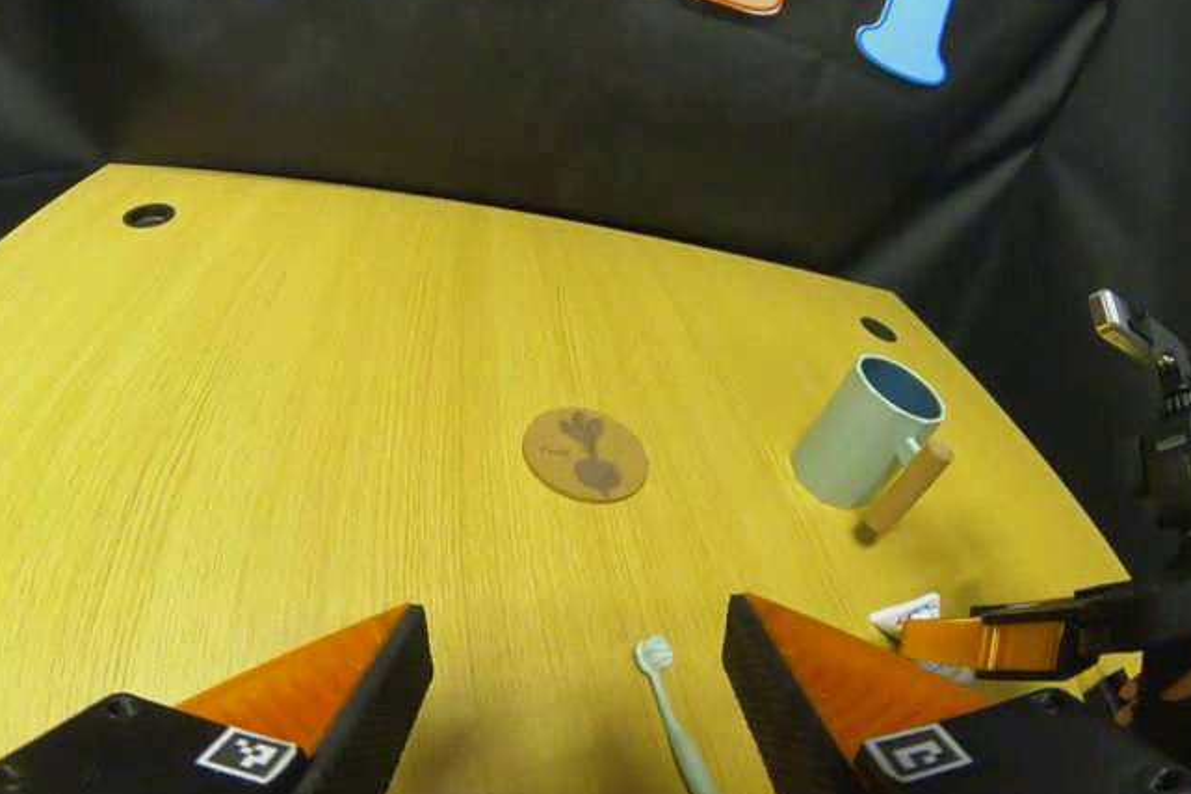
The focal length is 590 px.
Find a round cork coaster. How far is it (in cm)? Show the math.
Location: (588, 454)
Edge pixels: (528, 427), (641, 483)
Span in the image = √((641 - 528)² + (483 - 427)²) = 126 px
True span ≈ 8.4 cm
Distance from the camera = focal length · true span / span in the image = 590 · 8.4 / 126 = 39.3 cm
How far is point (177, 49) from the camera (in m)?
0.42
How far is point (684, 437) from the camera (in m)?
0.42
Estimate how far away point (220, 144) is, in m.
0.52
